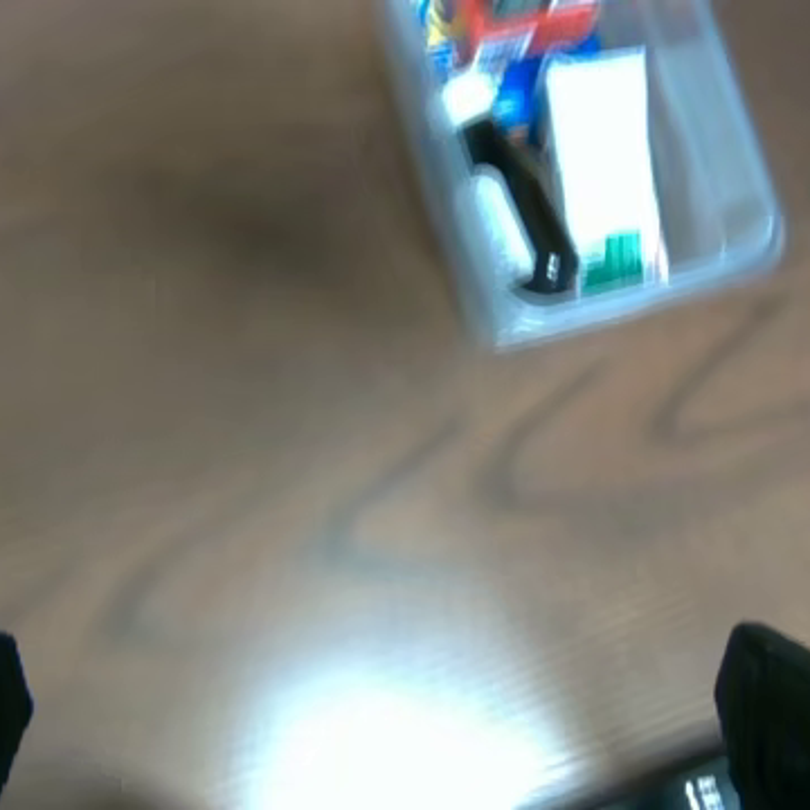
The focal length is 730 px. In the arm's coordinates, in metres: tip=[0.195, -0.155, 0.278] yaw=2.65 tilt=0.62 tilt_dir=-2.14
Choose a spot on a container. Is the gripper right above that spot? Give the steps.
Container: at (721, 214)
Where the gripper would land: (319, 558)
Offset right in the image ≈ 0.191 m
Offset up in the image ≈ 0.168 m
Image right, in the arm's axes = (cos(yaw), sin(yaw)) = (cos(2.65), sin(2.65)) = (-0.882, 0.472)
Image up, in the arm's axes = (-sin(yaw), cos(yaw)) = (-0.472, -0.882)
Move = offset right · image right + offset up · image up = 0.191 · (-0.882, 0.472) + 0.168 · (-0.472, -0.882) = (-0.248, -0.058) m
New position = tip + move = (0.195, -0.155) + (-0.248, -0.058) = (-0.053, -0.213) m
Length of the move = √((-0.248)² + (-0.058)²) = 0.255 m
Lined up (within 0.02 m)? 0.255 ≥ 0.02, so no
